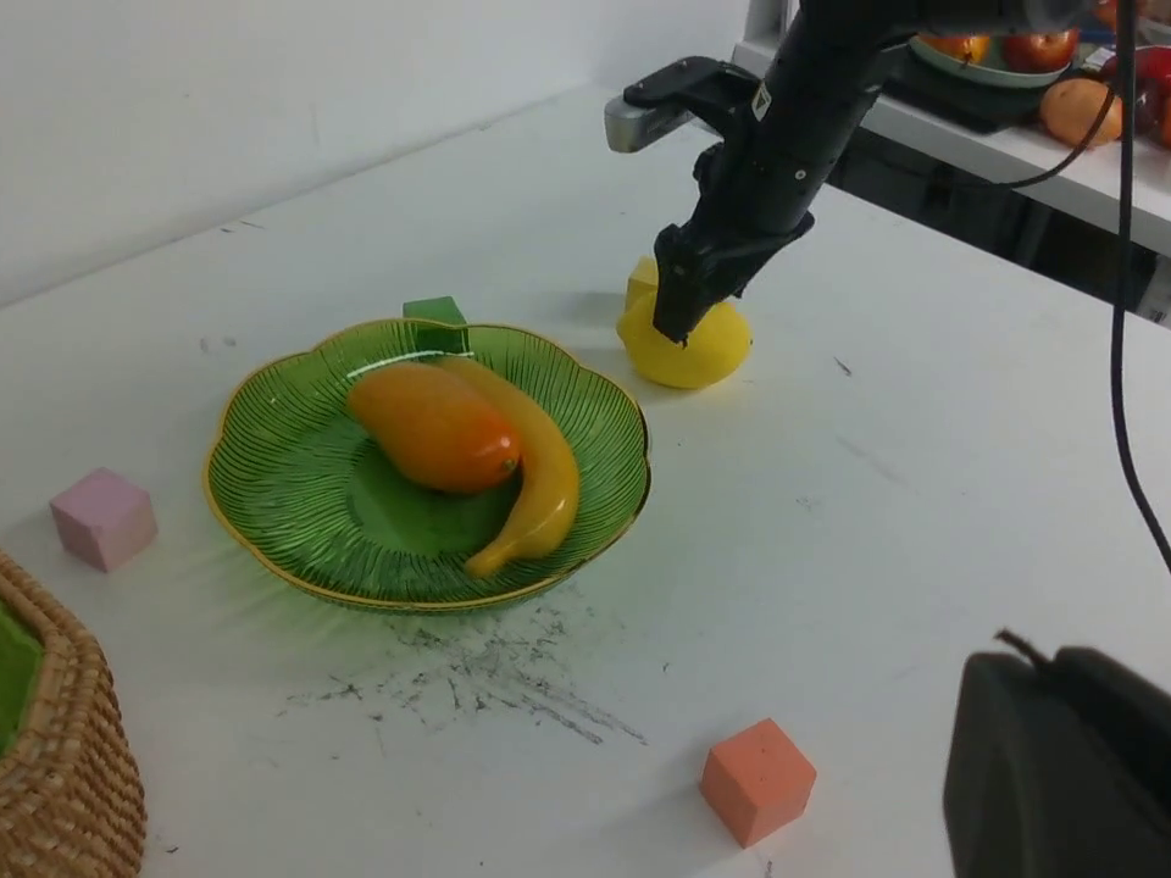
Query: If the image were flipped horizontally, which would be further left, the banana or the orange block @ (x=759, y=776)?
Result: The orange block.
Query: Rotate the picture 90 degrees clockwise. Does the banana end up above or below the orange block @ (x=759, y=776)?
Result: Above.
